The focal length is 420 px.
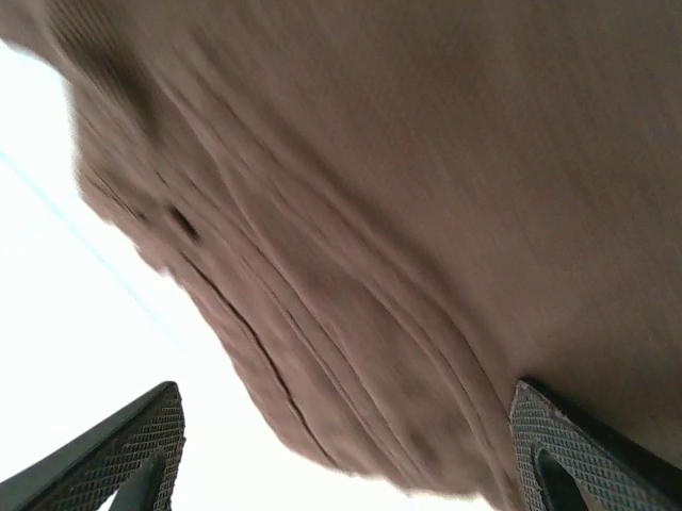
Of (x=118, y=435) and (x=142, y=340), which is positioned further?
(x=142, y=340)

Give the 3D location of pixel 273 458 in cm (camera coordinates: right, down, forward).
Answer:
(-4.4, 13.3, 27.7)

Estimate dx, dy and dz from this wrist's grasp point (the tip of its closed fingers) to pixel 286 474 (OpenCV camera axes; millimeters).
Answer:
(-38, 114, 188)

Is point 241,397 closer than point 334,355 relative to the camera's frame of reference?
No

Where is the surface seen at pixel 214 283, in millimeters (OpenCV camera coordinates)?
(-40, 8, 133)

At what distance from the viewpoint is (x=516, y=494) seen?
110 mm

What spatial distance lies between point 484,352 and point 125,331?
191mm

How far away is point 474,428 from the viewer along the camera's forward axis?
105 mm

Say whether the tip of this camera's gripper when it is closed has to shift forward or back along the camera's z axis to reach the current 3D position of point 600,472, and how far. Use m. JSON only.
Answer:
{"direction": "back", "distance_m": 0.033}

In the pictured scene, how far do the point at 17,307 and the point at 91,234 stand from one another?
4.5 cm

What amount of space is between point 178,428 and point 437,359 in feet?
0.203

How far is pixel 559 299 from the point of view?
0.255 ft

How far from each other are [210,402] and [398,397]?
16.6cm

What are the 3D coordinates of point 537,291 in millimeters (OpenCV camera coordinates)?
(38, 6, 79)

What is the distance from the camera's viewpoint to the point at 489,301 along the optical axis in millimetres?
85

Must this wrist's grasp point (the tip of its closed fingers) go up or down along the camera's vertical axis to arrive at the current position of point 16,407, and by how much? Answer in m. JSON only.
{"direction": "down", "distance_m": 0.033}

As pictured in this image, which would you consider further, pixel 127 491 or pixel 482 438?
pixel 482 438

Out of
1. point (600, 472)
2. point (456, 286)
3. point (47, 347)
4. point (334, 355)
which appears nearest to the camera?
point (600, 472)

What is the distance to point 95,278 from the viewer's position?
20.8 cm

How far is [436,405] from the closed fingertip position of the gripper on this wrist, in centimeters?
3.0

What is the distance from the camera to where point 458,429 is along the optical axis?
11.2 centimetres

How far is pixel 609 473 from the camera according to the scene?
0.060 meters

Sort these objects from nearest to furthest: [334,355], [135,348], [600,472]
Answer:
[600,472] < [334,355] < [135,348]

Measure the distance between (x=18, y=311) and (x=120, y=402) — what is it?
6.6cm

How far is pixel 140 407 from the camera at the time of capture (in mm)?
79

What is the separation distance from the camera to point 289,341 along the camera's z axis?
130 millimetres

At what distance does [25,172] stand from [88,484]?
18.1 centimetres
